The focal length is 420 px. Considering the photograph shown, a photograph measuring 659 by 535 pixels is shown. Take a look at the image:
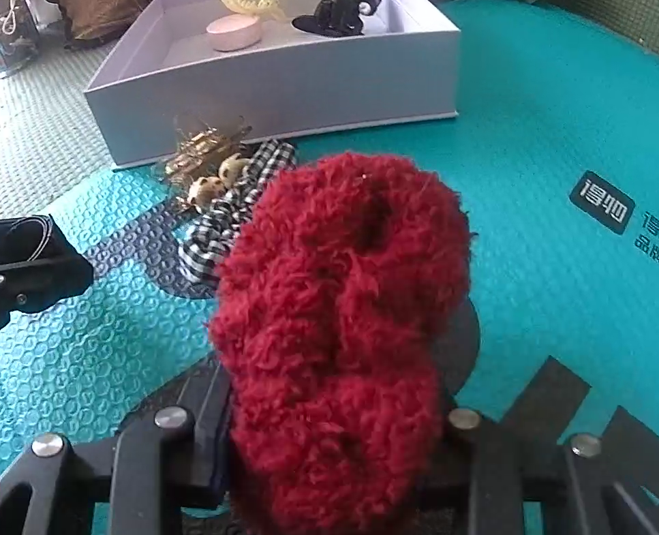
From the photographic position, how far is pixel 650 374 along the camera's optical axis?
0.14 m

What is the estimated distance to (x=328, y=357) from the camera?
0.09 metres

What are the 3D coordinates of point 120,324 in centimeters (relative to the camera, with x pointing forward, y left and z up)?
(18.0, 9.8, -2.9)

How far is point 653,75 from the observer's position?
11.55 inches

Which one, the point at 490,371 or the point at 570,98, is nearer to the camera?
the point at 490,371

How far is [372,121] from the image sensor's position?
0.802 ft

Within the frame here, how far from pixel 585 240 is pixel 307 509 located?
194 millimetres

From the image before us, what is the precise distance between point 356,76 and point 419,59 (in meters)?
0.04

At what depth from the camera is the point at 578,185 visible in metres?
0.21

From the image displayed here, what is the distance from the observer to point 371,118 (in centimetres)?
24.2

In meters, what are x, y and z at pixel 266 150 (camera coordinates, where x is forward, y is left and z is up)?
(0.211, 0.033, 0.061)

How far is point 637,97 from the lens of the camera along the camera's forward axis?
0.27 metres

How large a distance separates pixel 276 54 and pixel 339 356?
179mm

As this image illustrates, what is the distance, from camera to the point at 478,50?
31.2 centimetres

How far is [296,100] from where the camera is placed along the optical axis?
0.23 metres

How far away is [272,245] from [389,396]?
0.05 metres

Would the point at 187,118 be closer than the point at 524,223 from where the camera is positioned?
No

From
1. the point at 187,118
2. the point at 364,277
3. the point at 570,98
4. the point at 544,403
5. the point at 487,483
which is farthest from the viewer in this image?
the point at 570,98

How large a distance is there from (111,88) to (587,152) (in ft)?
0.98

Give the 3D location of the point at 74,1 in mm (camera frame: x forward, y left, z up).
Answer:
(398, 343, 349)

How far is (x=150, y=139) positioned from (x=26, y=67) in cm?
38.7

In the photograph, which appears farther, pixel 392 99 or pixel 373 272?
pixel 392 99

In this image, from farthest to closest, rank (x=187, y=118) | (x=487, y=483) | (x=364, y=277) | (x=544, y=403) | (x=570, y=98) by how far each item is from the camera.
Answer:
(x=570, y=98), (x=187, y=118), (x=544, y=403), (x=364, y=277), (x=487, y=483)
